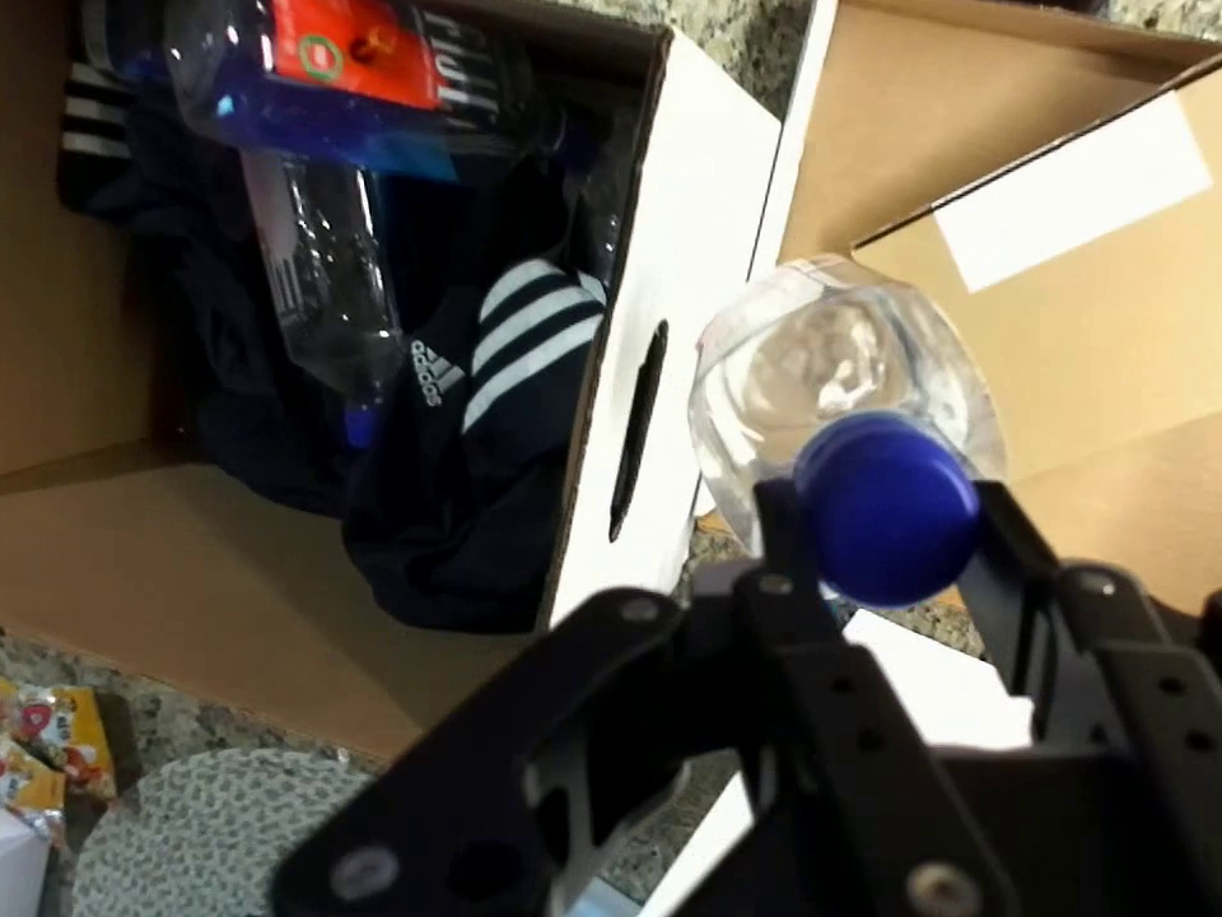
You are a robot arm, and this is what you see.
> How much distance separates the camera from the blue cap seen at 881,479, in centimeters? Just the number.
14.8
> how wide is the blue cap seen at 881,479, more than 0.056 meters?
No.
